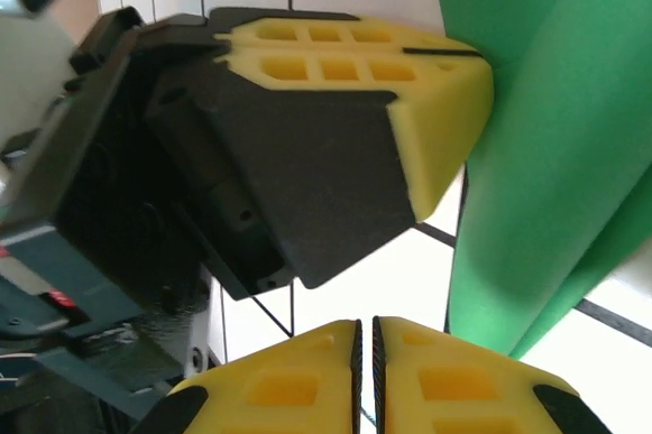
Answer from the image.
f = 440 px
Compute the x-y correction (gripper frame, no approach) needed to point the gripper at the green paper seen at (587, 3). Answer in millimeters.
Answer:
Go 45 mm to the right and 64 mm up.
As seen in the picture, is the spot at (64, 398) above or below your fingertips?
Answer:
The spot at (64, 398) appears below the fingertips in the picture.
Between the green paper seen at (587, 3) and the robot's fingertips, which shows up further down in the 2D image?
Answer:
The robot's fingertips are further down in the 2D image.
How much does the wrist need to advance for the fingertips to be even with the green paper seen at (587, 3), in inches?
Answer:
1.2 in ahead.
